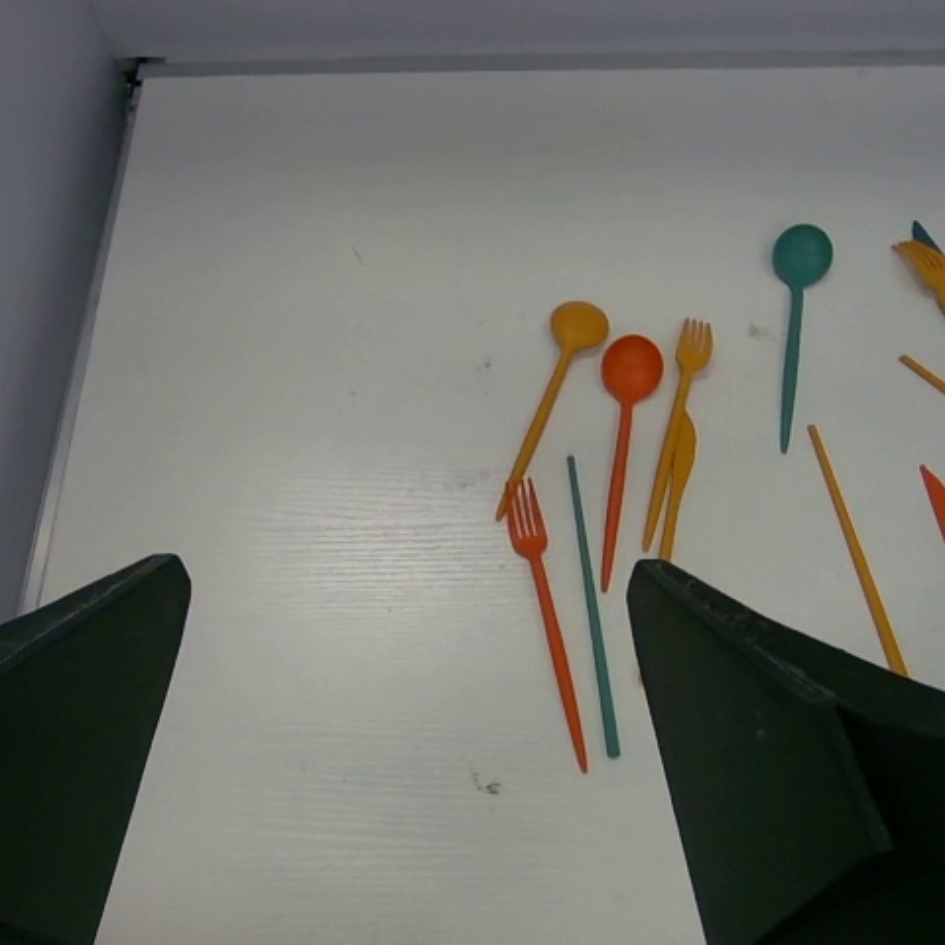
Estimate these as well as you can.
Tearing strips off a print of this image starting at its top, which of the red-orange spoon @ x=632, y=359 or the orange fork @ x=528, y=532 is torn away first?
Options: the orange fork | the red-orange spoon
the red-orange spoon
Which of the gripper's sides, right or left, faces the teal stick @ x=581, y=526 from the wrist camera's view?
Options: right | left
right
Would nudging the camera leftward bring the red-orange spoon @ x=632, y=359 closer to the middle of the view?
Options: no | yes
no
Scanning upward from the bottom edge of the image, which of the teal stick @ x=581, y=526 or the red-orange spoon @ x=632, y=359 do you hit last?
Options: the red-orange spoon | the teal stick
the red-orange spoon
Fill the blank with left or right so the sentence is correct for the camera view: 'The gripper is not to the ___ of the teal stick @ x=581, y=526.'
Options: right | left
right
